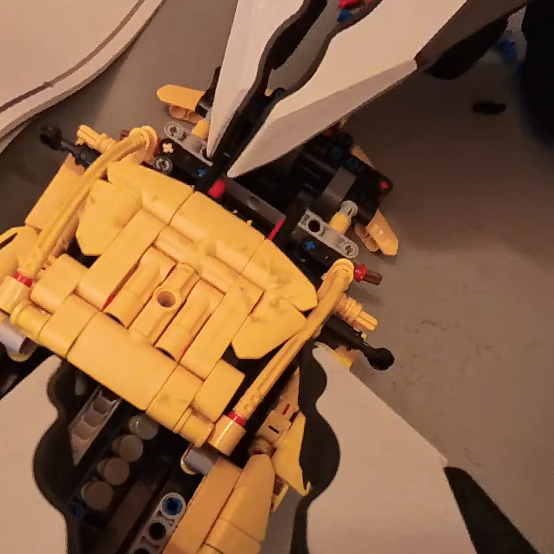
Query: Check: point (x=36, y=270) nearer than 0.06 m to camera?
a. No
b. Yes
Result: a. No
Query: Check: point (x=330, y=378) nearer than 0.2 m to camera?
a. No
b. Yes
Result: b. Yes
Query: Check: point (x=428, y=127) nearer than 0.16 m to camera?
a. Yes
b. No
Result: b. No
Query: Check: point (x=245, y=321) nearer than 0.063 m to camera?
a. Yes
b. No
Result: b. No
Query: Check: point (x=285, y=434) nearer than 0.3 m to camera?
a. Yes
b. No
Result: a. Yes
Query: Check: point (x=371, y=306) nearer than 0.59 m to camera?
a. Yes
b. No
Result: a. Yes
